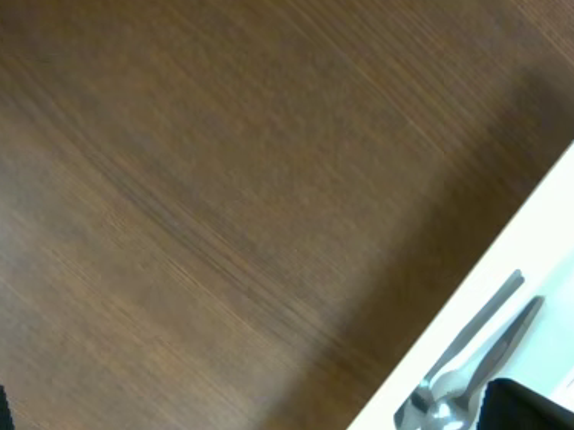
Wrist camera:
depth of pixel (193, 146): 13.5 inches.
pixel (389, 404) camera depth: 12.5 inches.
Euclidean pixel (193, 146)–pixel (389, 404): 8.4 inches.
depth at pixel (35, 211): 13.4 inches.
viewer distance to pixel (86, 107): 13.2 inches.
